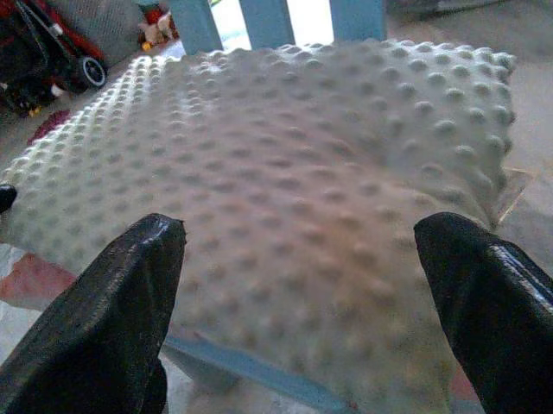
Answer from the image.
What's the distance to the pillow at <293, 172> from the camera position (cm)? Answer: The camera is 18.6 cm from the pillow at <293, 172>.
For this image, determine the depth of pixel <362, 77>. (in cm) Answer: About 22.0 cm from the camera.
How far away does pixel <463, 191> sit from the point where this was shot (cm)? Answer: It's roughly 16.7 cm from the lens.
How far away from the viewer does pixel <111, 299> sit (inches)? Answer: 2.4 in or so.
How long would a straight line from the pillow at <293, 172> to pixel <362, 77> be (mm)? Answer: Just about 84 mm.
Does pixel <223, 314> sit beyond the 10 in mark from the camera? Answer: No.
